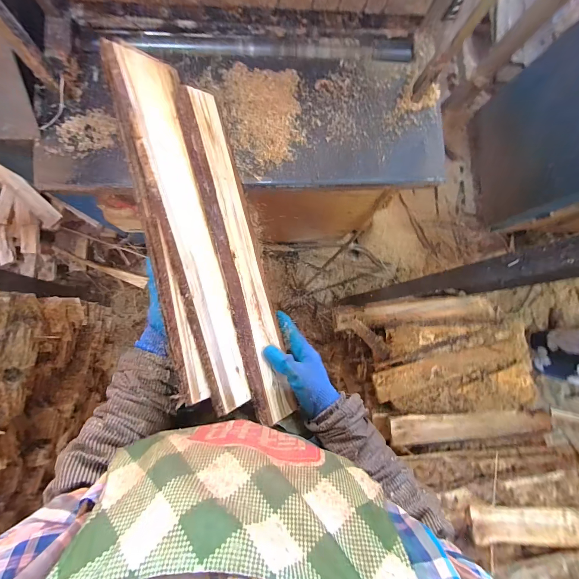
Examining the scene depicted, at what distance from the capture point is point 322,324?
1.399m

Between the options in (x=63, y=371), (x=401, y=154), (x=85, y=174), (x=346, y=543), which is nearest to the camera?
(x=346, y=543)

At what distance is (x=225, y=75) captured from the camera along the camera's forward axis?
1.654ft

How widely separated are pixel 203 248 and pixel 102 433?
0.860 feet

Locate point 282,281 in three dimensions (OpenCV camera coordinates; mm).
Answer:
(-31, -39, 1372)

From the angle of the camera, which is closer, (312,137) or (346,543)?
(346,543)

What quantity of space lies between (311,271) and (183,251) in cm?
95.9

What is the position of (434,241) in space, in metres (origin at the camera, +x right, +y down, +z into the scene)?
(0.709, -0.236, 1.429)

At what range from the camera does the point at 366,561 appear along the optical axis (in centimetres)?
19.3

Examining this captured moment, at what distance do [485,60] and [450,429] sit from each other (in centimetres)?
148.9

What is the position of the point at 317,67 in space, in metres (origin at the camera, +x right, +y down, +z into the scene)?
(0.051, -0.400, 0.529)

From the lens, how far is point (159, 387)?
1.300ft

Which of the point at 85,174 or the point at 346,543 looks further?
the point at 85,174

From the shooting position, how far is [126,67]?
40.0 centimetres

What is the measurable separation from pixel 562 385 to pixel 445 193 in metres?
1.165

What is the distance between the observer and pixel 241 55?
51.6cm

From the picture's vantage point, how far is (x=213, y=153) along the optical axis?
450mm

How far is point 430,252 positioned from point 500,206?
0.350 metres

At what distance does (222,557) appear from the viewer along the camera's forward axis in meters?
0.172

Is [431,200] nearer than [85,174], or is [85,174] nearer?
[85,174]

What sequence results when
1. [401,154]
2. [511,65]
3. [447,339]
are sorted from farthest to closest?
[511,65] → [447,339] → [401,154]

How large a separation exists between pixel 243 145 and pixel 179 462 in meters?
0.463

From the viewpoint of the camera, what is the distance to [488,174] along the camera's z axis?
4.529ft
